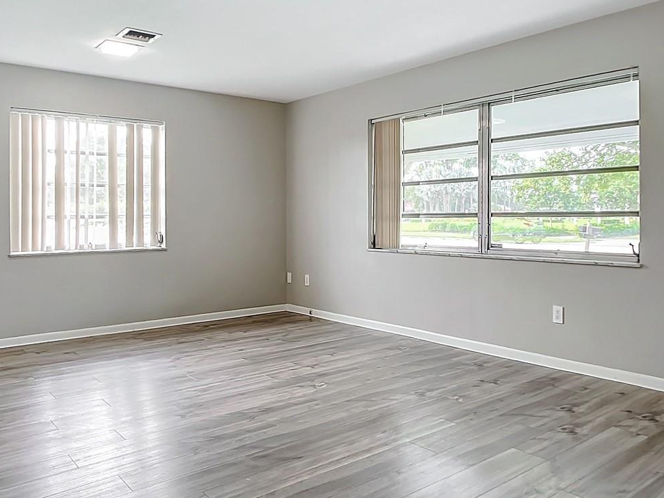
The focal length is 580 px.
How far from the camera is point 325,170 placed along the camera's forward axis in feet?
21.3

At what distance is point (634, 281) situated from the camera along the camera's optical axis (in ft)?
12.1

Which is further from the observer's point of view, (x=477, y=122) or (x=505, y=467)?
(x=477, y=122)

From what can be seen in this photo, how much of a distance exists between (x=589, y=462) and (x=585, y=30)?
116 inches

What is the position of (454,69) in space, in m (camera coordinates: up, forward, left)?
(1.58, 4.94, -1.08)

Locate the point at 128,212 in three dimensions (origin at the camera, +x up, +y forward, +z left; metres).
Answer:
(0.38, 6.09, 2.02)

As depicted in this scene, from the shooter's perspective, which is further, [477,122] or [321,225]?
[321,225]

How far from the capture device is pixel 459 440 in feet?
9.53

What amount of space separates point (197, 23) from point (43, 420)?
8.98 feet

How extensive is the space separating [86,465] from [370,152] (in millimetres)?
3934

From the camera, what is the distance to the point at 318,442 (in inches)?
118

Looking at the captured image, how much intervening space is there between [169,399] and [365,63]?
3.25 metres

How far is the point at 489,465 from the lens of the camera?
8.58 feet

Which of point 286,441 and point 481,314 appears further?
point 481,314

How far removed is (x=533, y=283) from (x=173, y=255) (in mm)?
3796

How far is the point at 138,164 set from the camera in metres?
6.12

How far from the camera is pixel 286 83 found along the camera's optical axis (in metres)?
6.02

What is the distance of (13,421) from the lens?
3.52 m

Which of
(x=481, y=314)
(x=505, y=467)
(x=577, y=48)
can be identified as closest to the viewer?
(x=505, y=467)

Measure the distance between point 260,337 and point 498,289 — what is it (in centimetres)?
234

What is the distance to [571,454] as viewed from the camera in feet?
8.79

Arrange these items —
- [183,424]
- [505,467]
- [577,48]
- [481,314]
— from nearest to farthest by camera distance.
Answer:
[505,467], [183,424], [577,48], [481,314]

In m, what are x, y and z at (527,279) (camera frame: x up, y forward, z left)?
(-0.23, 4.37, -1.52)
